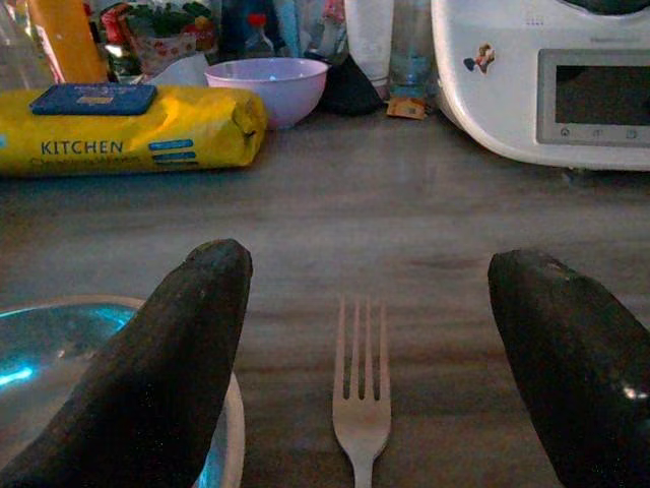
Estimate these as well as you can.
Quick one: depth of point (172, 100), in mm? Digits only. 353
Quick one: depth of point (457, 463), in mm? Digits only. 147
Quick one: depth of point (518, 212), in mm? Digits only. 301
